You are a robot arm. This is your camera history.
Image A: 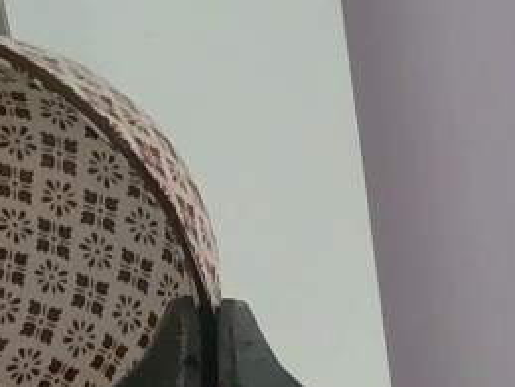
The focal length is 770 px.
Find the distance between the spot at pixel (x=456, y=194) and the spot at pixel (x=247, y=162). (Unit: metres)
0.239 m
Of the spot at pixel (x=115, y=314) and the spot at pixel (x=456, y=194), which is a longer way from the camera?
the spot at pixel (x=456, y=194)
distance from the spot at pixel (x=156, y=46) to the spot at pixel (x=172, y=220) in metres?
0.288 m
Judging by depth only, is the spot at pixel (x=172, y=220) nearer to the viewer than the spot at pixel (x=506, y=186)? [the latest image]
yes
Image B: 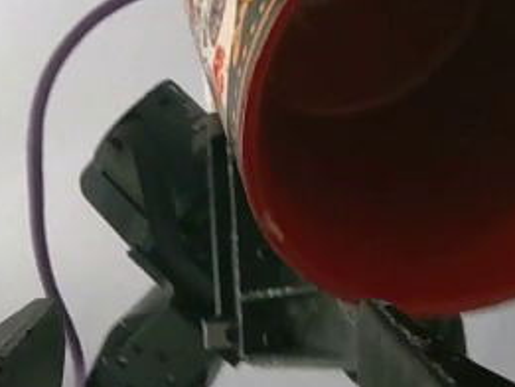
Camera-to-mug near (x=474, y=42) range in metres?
0.219 m
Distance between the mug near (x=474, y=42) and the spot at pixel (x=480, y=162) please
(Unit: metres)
0.039 m
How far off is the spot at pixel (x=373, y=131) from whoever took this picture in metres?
0.217 m
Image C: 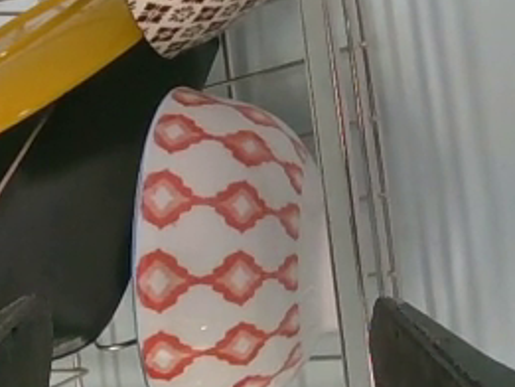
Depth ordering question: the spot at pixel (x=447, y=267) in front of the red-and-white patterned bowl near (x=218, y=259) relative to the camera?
no
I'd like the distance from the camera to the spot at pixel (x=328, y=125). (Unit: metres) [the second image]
0.217 m
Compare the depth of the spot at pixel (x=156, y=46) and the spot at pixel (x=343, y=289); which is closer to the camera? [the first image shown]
the spot at pixel (x=156, y=46)
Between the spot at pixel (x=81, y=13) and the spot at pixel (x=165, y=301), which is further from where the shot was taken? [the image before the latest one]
the spot at pixel (x=81, y=13)
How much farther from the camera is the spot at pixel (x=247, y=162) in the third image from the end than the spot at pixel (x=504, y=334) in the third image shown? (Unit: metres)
0.162 m
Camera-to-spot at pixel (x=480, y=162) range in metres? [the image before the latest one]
0.200 m
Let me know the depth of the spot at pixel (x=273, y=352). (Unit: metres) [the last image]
0.232 m
